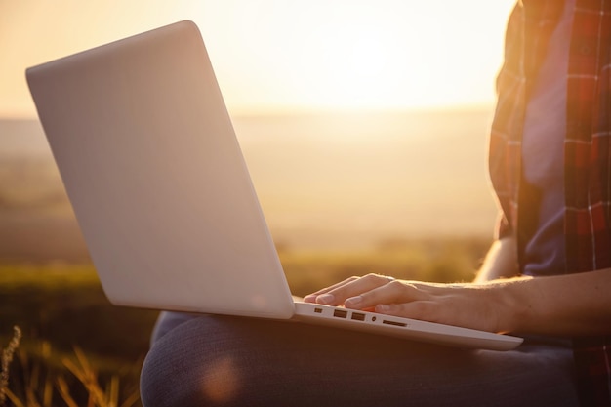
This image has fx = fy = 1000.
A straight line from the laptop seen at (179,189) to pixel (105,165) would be 9.8 cm long.
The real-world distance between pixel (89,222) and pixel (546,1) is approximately 52.4 cm.
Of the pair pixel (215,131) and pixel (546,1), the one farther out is pixel (546,1).
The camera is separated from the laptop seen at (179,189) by 78.3 cm.
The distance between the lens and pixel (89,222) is 92.0 cm.
